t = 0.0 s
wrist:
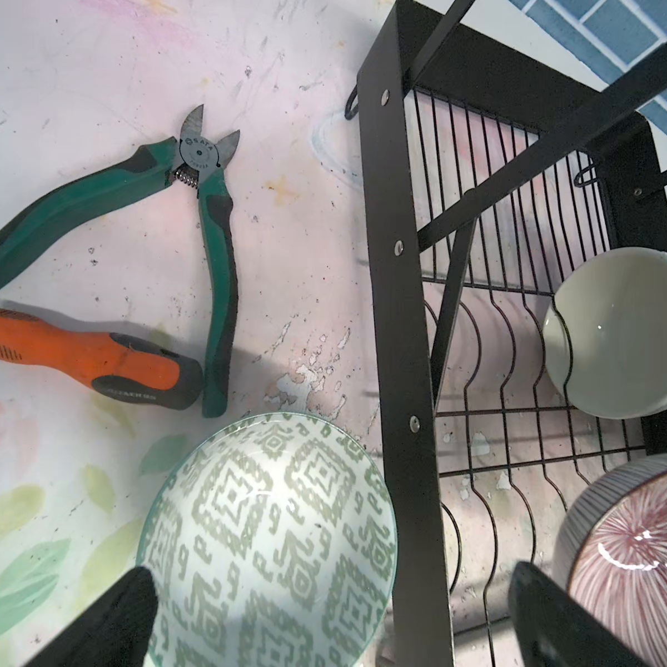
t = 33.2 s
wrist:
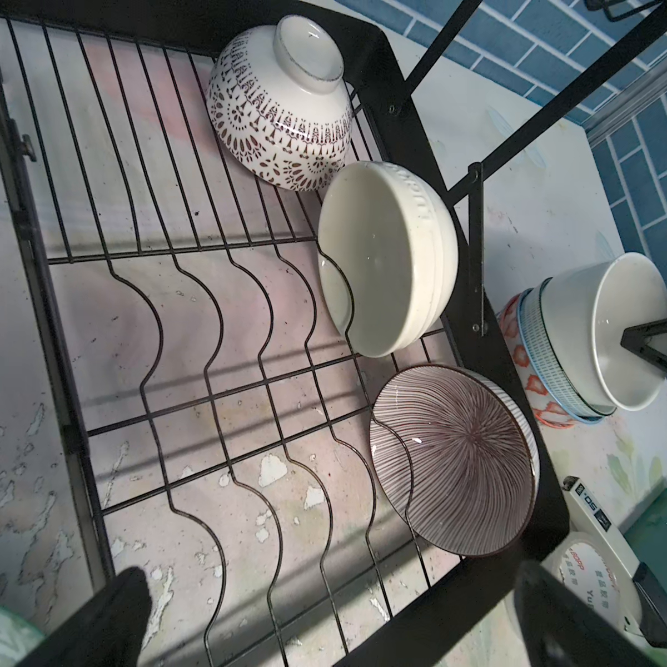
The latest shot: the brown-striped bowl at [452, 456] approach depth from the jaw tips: 14.9cm
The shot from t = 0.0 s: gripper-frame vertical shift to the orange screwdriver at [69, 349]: up 1.5cm
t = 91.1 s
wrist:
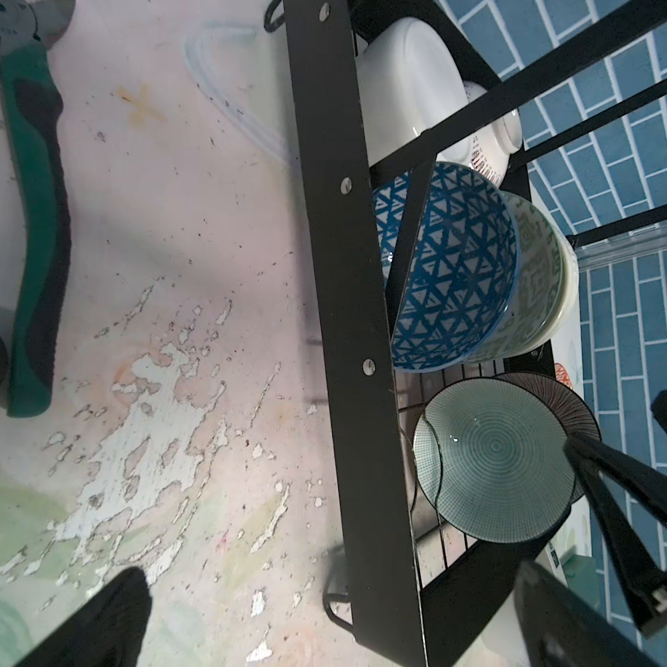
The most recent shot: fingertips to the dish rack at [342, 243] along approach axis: 15.7cm
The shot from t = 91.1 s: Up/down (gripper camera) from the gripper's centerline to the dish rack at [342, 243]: up
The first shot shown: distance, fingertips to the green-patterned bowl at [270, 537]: 12.9cm
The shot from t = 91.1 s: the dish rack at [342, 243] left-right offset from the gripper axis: right 1.1cm
